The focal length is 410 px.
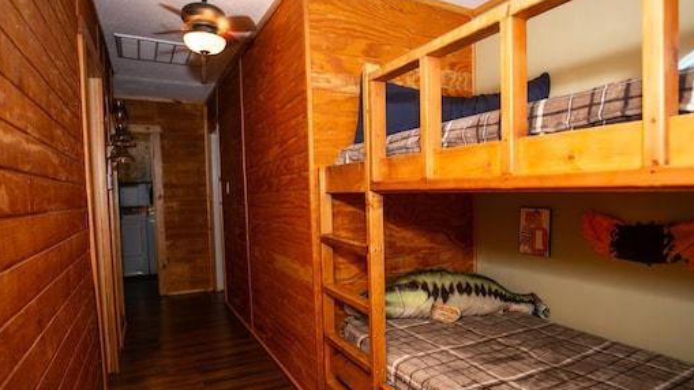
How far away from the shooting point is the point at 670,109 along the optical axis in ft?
2.44

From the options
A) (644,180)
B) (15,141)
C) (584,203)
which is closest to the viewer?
(644,180)

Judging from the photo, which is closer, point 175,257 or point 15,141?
point 15,141

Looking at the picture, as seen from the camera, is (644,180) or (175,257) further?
(175,257)

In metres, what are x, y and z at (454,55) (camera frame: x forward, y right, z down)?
(2.73, 0.73, -0.94)

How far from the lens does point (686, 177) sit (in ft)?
2.36

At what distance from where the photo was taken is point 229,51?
11.6ft

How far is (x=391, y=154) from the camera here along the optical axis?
1.74 metres

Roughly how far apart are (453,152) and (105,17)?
2691 millimetres

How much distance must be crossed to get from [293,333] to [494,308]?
1237mm

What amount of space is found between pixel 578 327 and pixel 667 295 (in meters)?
0.50

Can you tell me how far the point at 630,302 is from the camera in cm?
181

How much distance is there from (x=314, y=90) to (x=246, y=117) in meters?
1.39

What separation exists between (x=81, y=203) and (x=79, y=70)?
0.65 meters

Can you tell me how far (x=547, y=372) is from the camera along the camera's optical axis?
4.82 feet

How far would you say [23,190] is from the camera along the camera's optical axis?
1060 mm

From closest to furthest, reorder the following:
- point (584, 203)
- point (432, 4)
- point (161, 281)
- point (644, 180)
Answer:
point (644, 180) → point (584, 203) → point (432, 4) → point (161, 281)

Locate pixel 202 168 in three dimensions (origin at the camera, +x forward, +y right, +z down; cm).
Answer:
(524, -178, -32)

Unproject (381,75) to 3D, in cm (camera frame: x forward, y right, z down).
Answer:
(162, 14, -47)

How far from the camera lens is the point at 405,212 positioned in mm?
2487

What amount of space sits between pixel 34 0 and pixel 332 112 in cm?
130

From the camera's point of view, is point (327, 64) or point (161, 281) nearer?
point (327, 64)

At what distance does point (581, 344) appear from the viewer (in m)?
1.78
